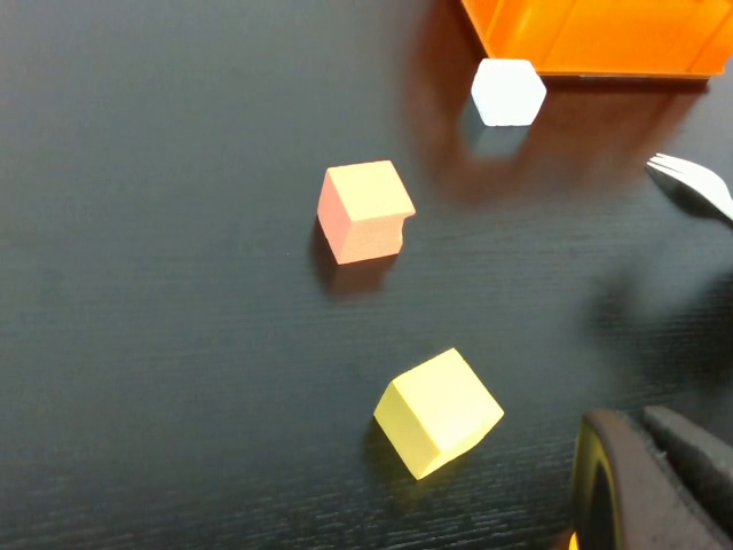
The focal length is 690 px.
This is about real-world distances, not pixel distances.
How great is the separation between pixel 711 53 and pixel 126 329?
467 mm

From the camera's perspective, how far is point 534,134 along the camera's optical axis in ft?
1.558

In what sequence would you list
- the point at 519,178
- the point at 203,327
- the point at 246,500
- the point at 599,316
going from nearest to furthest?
the point at 246,500 → the point at 203,327 → the point at 599,316 → the point at 519,178

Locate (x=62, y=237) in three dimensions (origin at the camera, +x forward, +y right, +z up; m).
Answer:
(0.350, -0.150, 0.024)

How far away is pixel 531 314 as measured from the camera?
0.381 metres

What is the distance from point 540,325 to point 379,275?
0.300ft

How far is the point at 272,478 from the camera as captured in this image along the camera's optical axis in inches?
11.78

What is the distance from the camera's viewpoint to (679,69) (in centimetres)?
53.7

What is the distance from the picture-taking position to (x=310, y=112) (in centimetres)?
44.2

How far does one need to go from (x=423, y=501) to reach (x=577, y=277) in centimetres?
17.1

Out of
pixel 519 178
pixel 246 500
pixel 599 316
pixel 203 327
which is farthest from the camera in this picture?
pixel 519 178

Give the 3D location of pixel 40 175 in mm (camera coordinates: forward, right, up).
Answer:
(371, -171, 58)

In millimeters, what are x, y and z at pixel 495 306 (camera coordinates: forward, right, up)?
(379, 73, -12)

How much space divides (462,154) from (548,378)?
0.164 metres

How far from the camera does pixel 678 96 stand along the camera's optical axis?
21.14 inches

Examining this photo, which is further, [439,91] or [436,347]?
[439,91]

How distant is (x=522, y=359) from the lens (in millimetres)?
362

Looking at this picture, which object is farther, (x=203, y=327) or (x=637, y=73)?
(x=637, y=73)

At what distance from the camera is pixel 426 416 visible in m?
0.290

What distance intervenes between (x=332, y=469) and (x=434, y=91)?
11.23 inches

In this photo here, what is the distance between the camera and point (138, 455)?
11.58 inches

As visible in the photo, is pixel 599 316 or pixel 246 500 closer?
pixel 246 500

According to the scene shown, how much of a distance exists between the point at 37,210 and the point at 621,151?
1.218 ft
